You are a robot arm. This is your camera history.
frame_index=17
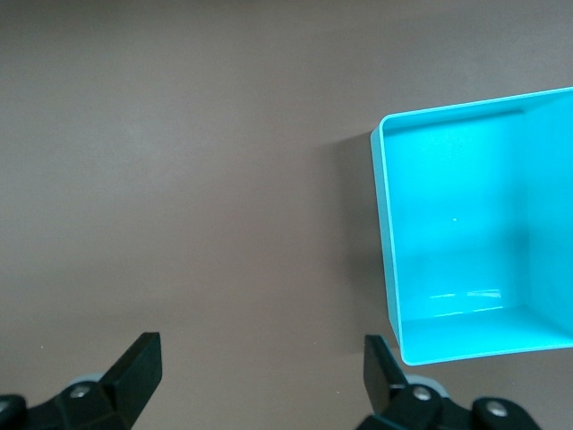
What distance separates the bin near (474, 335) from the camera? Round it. ~48 cm
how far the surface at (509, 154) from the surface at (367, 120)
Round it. ~21 cm
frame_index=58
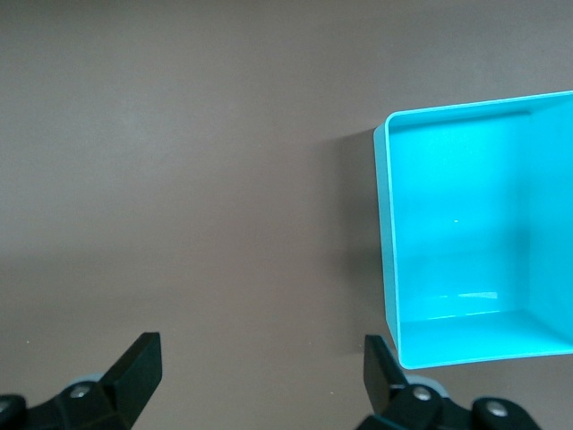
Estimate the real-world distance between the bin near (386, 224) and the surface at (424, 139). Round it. ~14 cm
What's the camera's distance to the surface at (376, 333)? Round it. ~54 cm
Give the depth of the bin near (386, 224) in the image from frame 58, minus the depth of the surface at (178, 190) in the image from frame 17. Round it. -7 cm
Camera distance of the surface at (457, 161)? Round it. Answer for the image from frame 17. ~50 cm
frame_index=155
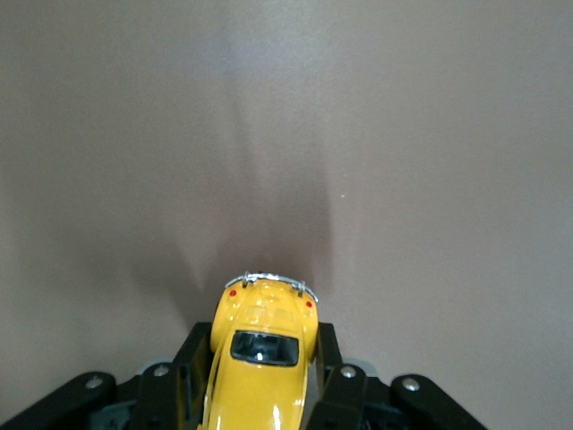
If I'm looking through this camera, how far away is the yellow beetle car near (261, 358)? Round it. ~13 cm
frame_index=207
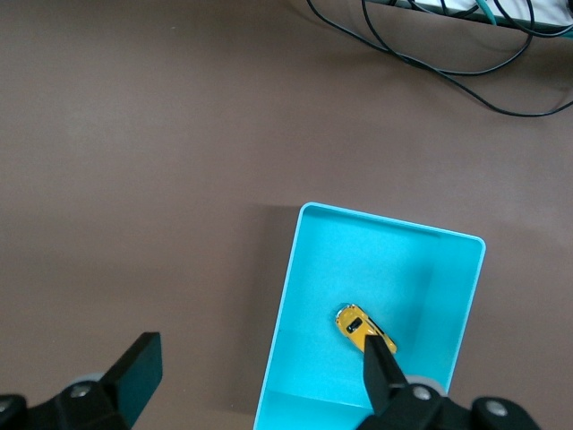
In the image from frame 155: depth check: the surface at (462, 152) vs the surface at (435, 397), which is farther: the surface at (462, 152)
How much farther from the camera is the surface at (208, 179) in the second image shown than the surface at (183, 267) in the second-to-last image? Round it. 34 cm
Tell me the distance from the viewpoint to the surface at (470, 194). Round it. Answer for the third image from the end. ~50 cm
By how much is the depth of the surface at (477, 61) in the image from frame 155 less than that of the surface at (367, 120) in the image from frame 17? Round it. 33 cm
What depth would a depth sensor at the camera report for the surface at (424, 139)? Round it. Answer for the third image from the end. ~48 cm
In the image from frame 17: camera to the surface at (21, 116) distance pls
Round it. ~51 cm
